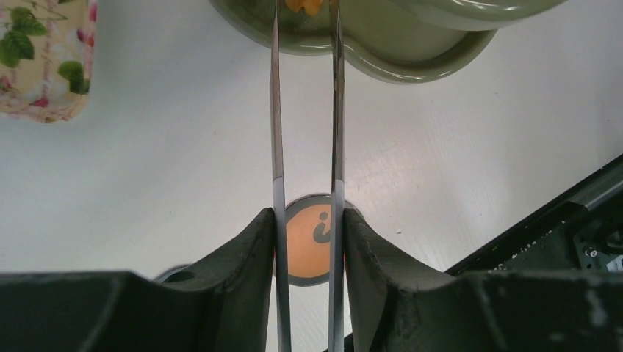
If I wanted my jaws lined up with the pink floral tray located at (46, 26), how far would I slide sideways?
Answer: 6.4 in left
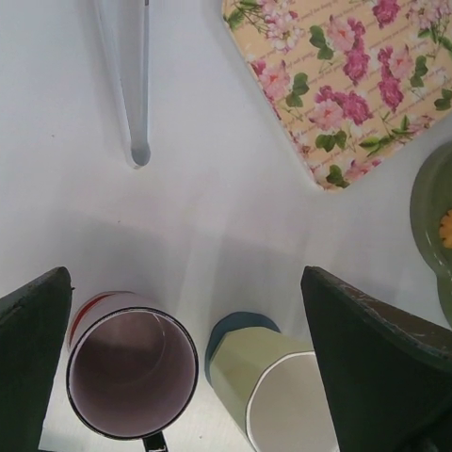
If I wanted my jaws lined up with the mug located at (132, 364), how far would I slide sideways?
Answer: 1.9 in left
